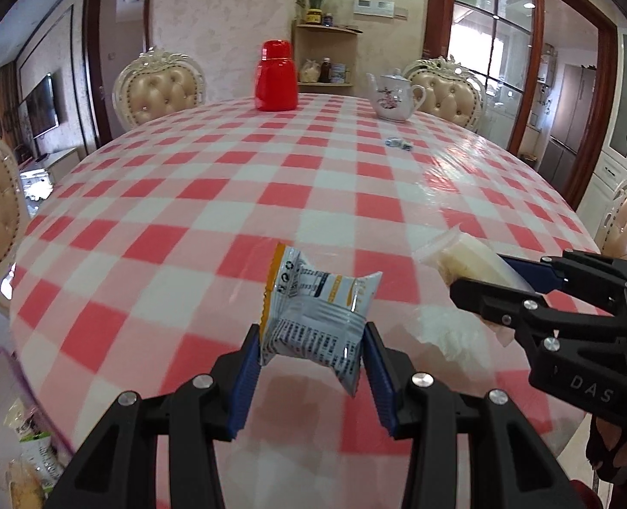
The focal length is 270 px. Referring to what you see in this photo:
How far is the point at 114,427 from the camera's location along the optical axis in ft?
0.158

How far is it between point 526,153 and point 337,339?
4285mm

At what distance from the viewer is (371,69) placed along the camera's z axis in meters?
1.344

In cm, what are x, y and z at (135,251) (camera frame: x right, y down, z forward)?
(-17.9, -0.5, 22.4)

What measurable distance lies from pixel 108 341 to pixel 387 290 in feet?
0.738

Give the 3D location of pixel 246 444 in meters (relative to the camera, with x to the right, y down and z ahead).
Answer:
(-0.037, 0.103, 0.114)

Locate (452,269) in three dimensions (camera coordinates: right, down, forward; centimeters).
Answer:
(7.8, 0.8, 13.5)

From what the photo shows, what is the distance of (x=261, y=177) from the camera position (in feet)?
1.141

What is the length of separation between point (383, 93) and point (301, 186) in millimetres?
554

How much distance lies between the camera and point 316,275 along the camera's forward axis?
11.4 centimetres

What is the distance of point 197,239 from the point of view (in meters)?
0.242

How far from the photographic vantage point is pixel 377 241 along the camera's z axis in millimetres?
252

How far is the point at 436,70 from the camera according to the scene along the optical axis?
1172mm

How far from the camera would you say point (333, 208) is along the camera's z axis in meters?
0.295

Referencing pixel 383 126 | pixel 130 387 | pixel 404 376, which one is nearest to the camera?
pixel 404 376

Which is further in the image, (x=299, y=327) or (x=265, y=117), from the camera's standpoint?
(x=265, y=117)

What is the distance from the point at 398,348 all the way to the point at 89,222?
1.270 ft

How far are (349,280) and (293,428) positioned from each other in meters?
0.089

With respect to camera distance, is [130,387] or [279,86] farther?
[279,86]

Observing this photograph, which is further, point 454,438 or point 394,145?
point 394,145

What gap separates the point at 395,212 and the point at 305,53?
4.801 ft

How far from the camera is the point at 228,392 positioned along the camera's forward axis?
7.2 cm

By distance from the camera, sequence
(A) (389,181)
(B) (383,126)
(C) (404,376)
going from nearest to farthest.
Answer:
1. (C) (404,376)
2. (A) (389,181)
3. (B) (383,126)
